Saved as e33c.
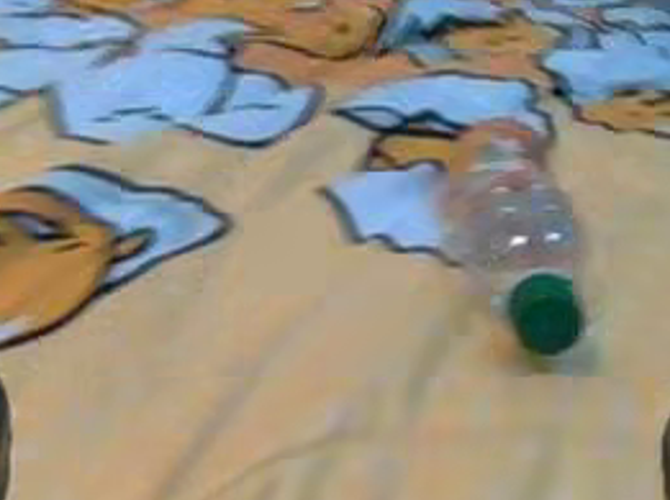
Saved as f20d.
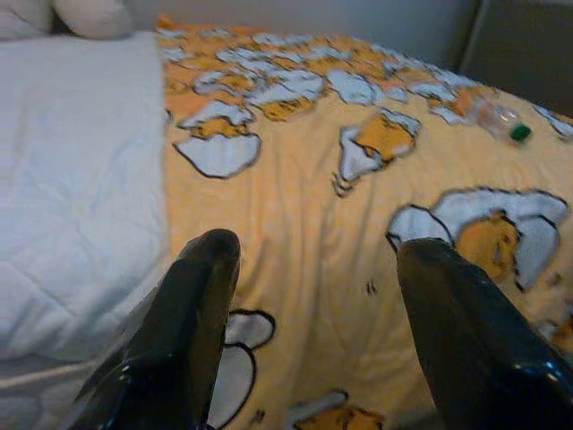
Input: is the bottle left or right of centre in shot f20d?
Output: Right
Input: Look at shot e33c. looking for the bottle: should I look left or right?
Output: Right
